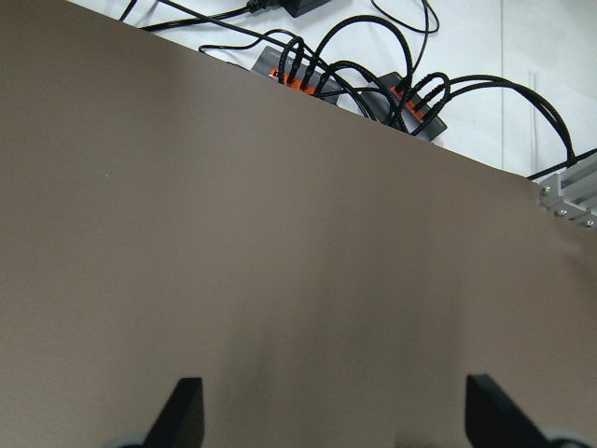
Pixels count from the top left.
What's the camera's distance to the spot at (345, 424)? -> I'd estimate 0.287 m.
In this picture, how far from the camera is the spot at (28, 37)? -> Maybe 0.321 m.
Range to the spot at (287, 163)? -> 0.356 m.
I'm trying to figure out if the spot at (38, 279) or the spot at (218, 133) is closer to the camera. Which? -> The spot at (38, 279), it seems.
